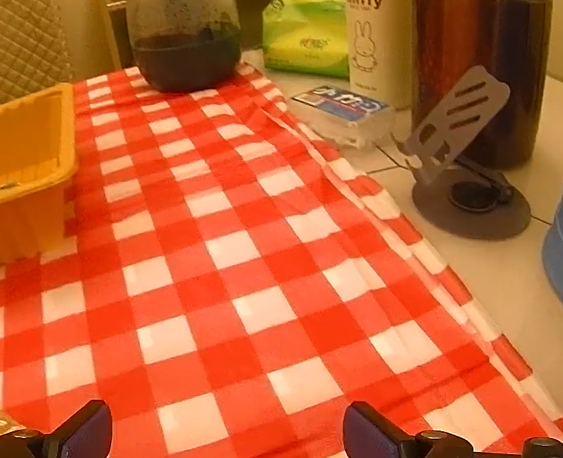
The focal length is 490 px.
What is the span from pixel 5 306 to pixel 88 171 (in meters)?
0.165

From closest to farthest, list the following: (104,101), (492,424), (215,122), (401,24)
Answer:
(492,424) < (401,24) < (215,122) < (104,101)

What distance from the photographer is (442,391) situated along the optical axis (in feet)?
0.717

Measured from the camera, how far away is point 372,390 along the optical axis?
0.729 feet

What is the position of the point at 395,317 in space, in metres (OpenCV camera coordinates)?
(0.061, 0.046, 0.259)

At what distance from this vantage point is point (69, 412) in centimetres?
22.1

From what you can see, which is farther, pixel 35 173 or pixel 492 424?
pixel 35 173

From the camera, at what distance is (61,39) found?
1.087 m

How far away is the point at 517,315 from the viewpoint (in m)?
0.259

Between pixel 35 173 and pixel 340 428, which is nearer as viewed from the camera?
pixel 340 428

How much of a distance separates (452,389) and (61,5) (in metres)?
1.417

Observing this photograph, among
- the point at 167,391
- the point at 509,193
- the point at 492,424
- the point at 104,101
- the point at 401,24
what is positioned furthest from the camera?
the point at 104,101

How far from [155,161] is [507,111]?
0.292 m

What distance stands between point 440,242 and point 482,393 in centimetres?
11.9

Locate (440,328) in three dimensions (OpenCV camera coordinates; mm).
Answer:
(84, 50, 250)

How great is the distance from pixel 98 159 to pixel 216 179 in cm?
13.1

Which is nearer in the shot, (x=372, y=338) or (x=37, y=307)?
(x=372, y=338)

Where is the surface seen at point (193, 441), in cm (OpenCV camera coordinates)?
(-3.8, 9.4, 20.6)

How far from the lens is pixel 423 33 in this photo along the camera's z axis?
371 mm

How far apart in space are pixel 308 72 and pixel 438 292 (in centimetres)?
38.8

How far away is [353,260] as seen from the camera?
298 mm

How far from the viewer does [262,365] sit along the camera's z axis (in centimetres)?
24.0

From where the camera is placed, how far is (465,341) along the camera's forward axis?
241 mm
